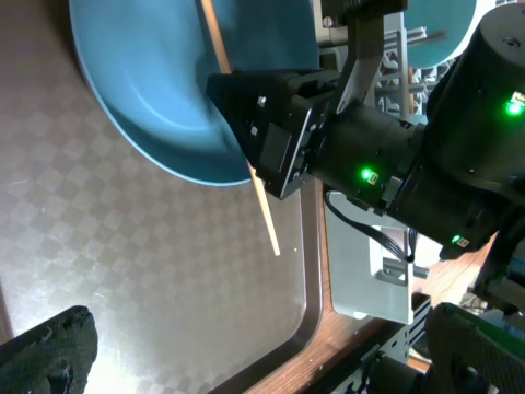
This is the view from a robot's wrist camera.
From the end effector fingertips to the light blue bowl @ x=144, y=53 it is 229 millimeters.
